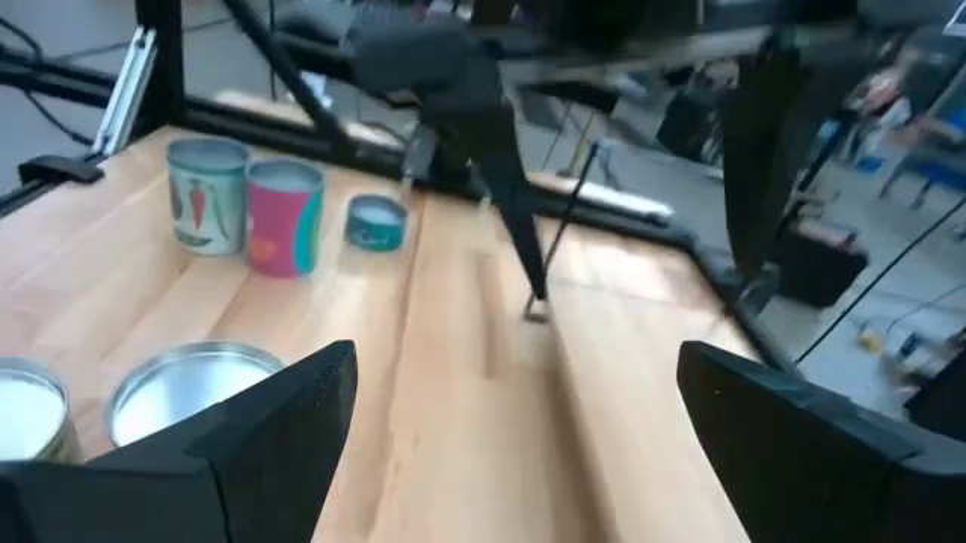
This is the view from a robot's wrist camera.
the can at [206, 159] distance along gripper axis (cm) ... 30.9
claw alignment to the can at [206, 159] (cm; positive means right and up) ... [-23.4, +0.5]
